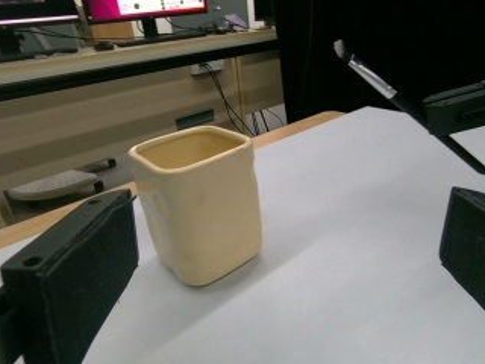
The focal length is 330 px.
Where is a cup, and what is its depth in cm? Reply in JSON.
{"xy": [199, 205], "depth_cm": 23.6}
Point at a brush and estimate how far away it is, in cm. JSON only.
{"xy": [387, 85], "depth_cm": 22.4}
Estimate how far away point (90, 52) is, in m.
1.387
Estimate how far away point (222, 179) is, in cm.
24.1
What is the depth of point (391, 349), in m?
0.208
